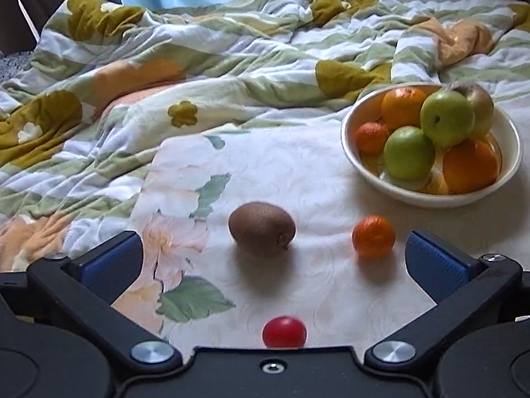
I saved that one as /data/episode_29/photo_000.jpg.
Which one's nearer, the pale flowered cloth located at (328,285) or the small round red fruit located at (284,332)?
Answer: It looks like the small round red fruit is nearer.
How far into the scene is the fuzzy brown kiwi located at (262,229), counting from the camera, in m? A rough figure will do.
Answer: 0.34m.
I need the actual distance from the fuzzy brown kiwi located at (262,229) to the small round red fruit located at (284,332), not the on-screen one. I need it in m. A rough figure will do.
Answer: 0.09m or so.
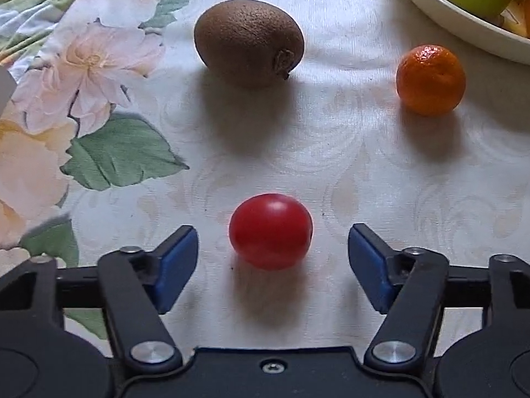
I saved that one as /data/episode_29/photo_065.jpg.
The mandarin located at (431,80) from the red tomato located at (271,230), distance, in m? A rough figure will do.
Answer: About 0.11m, straight-line.
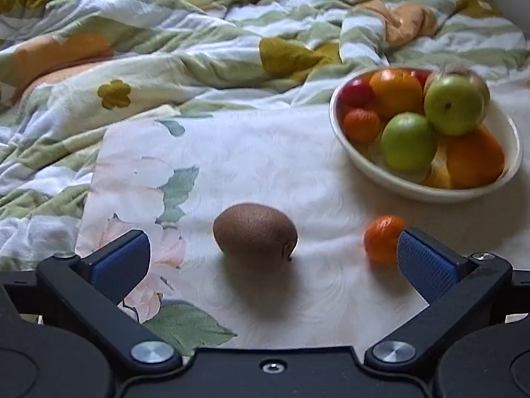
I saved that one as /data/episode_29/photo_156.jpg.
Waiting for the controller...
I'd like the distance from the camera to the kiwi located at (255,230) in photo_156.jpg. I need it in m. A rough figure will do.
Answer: Somewhere near 0.28m.
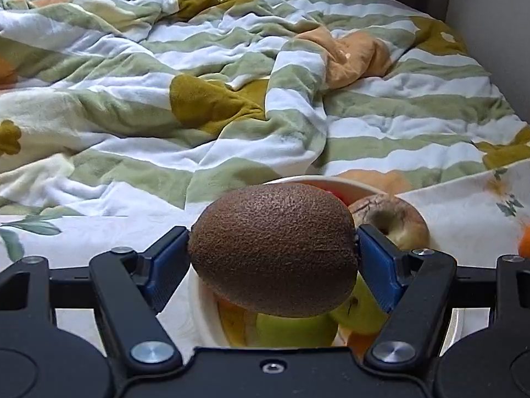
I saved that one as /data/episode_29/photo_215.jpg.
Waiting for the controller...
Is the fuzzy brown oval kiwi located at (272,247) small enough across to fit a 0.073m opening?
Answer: Yes.
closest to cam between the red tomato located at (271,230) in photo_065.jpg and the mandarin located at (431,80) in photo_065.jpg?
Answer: The red tomato.
